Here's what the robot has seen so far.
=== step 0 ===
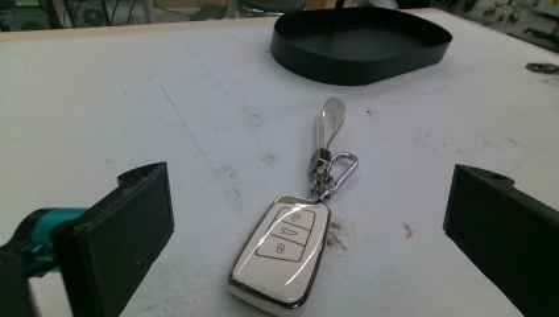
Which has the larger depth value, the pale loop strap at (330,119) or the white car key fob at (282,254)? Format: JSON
{"value": "pale loop strap"}
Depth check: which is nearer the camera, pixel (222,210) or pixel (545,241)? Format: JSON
{"value": "pixel (545,241)"}
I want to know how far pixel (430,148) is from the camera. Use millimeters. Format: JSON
{"value_mm": 259}
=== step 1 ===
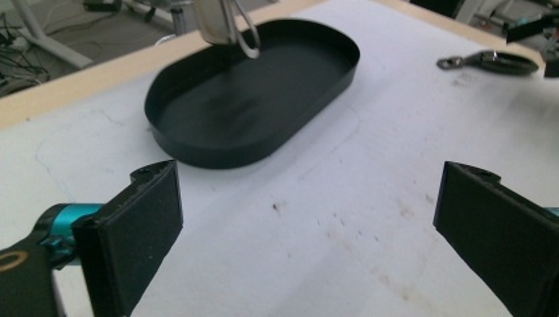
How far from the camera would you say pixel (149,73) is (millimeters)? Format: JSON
{"value_mm": 360}
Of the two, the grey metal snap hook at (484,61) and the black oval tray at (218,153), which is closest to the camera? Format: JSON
{"value": "black oval tray"}
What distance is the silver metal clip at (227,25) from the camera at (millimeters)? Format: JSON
{"value_mm": 293}
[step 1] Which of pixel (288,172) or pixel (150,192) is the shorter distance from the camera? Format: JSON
{"value": "pixel (150,192)"}
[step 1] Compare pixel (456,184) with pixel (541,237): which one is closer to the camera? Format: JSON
{"value": "pixel (541,237)"}
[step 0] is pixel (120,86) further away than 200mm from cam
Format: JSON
{"value": true}
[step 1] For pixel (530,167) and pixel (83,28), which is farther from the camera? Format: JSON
{"value": "pixel (83,28)"}
